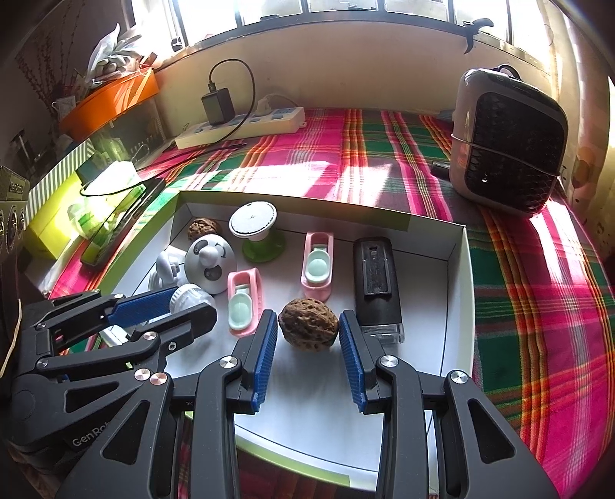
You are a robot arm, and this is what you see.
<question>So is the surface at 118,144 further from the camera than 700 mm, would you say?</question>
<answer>no</answer>
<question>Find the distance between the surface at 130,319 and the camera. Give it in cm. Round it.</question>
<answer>around 12 cm</answer>
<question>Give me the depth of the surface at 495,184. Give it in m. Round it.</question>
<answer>around 0.15 m</answer>
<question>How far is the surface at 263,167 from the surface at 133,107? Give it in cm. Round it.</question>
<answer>around 39 cm</answer>
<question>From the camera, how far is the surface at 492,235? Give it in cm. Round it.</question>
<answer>around 16 cm</answer>
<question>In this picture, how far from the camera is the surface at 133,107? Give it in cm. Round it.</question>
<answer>around 33 cm</answer>
